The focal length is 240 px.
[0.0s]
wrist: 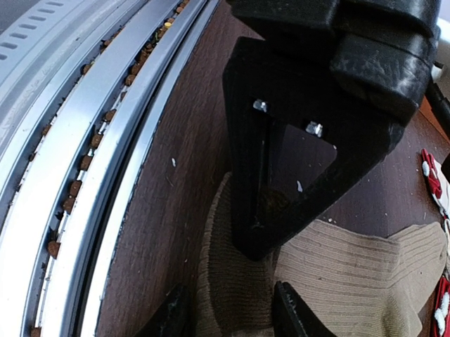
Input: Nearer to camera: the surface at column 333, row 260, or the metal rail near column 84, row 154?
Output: The metal rail near column 84, row 154.
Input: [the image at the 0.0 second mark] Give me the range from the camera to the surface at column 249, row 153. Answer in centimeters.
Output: Around 8.8 cm.
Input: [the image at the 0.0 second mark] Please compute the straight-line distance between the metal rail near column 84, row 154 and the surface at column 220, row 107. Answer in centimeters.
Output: Around 8.4 cm.
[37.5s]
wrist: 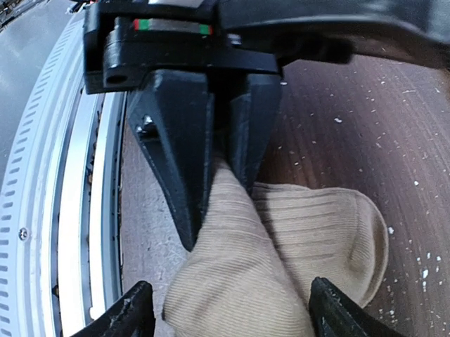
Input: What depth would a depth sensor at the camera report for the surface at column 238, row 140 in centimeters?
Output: Around 9.8 cm.
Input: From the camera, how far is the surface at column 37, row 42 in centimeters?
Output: Around 26.7 cm.
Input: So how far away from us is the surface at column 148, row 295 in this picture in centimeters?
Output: Around 9.2 cm.
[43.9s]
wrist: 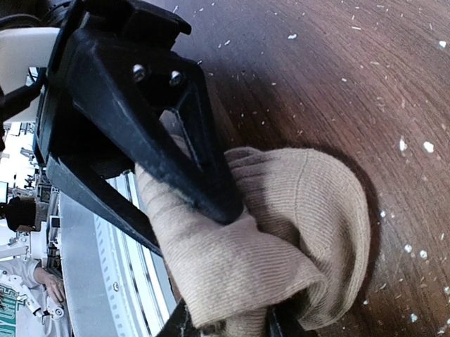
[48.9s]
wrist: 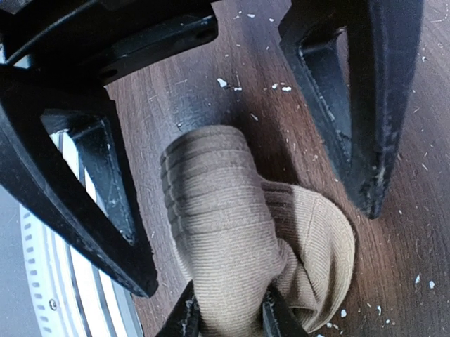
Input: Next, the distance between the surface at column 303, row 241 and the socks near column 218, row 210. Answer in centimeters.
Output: Around 4.4 cm.
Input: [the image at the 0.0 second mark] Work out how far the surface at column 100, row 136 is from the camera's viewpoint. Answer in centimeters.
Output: Around 11.1 cm.
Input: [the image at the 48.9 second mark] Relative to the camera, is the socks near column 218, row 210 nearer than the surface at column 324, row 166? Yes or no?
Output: Yes.
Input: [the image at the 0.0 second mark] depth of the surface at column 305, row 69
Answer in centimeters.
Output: Around 6.2 cm.
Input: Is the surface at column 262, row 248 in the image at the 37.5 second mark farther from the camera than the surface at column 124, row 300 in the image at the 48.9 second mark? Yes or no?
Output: No.
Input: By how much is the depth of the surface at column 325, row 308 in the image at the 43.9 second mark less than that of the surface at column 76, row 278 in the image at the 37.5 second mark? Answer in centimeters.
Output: 5.1 cm.
